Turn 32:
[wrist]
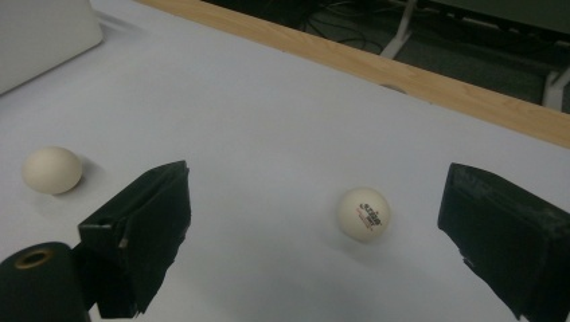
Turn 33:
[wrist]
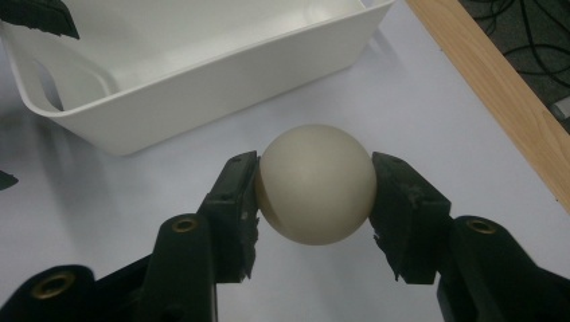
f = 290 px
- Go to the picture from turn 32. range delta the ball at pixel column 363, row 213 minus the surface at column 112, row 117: -4.2 inches
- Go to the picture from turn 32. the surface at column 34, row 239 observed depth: 8.9 inches
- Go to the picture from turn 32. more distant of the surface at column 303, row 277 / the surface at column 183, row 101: the surface at column 183, row 101
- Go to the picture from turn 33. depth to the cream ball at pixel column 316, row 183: 2.7 inches
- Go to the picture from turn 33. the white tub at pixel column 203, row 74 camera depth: 7.8 inches
